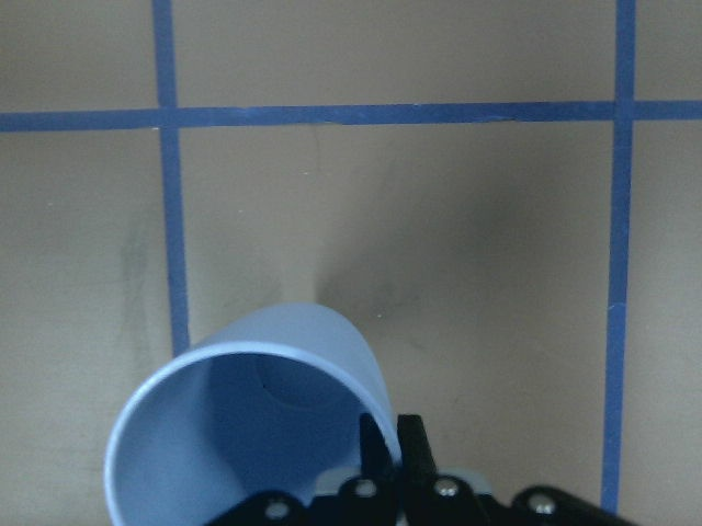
Report the depth value at point (18, 89). Roughly 10.3 inches.
Is point (229, 285) in excess of 6.3 inches from the lens? (Y/N) Y.
In the actual world, point (8, 163) is how far from point (18, 89)? Roughly 1.5 inches.
Please report the distance between the lens and point (8, 163). Roughly 10.5 inches.
How long would a straight line from point (229, 285) to point (524, 206) be? Roughly 6.3 inches.
Where along the depth axis is point (650, 302), counting from the camera? Roughly 10.7 inches.
